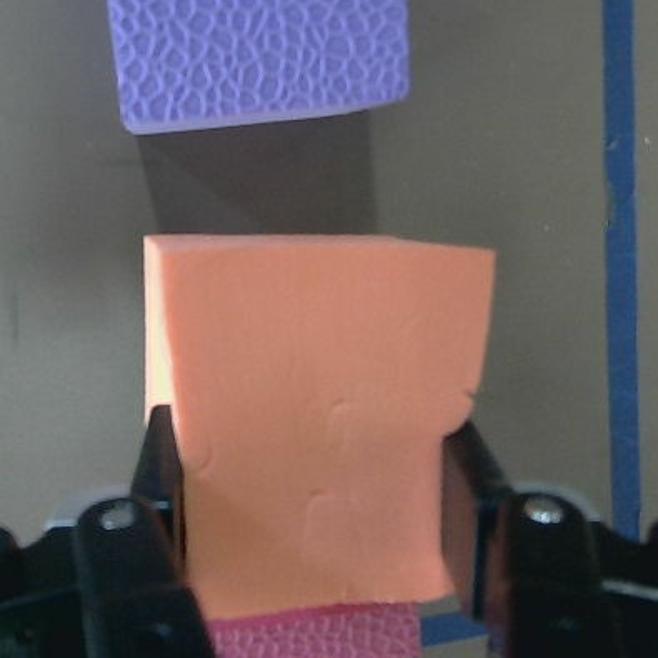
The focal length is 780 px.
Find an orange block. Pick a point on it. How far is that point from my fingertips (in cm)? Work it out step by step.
Where the fingertips would meet: at (309, 445), depth ≈ 15.9 cm
Orange block: at (315, 362), depth ≈ 13.3 cm
Ahead = object depth - fingertip depth = 13.3 - 15.9 = -2.6 cm
Right of the fingertips ≈ -0.1 cm
Down from the fingertips ≈ -2.0 cm
Total distance = √(ahead² + right² + down²) = √((-2.6)² + (-0.1)² + (-2.0)²) = 3.3 cm
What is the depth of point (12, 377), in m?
0.220
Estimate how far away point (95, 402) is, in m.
0.224
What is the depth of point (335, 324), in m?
0.133
